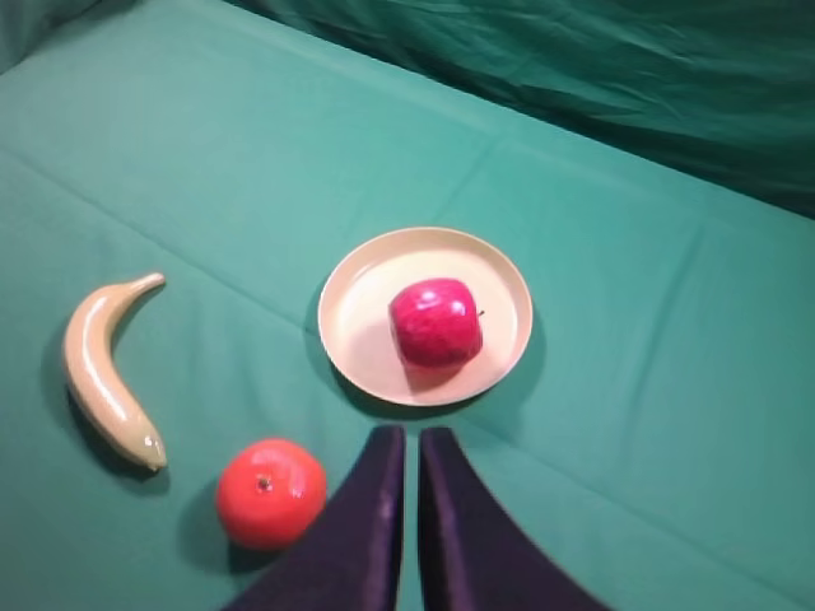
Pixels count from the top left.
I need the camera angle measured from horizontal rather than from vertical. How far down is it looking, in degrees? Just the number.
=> 56
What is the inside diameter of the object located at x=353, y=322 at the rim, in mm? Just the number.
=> 173
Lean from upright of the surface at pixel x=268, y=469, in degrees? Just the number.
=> 86
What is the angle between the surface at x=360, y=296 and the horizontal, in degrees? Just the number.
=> 4
